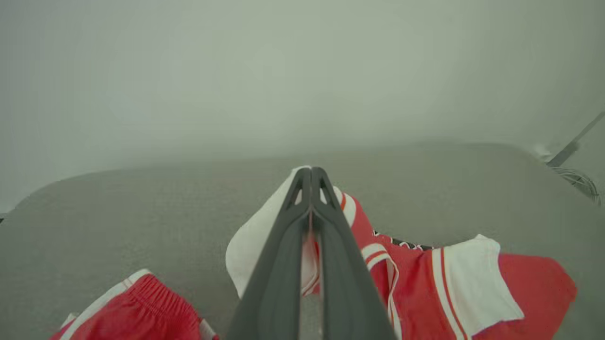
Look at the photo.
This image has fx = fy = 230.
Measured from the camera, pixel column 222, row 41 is 36cm away.
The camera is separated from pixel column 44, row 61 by 28cm.
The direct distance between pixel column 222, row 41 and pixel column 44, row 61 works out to 23cm.
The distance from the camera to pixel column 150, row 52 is 33cm.
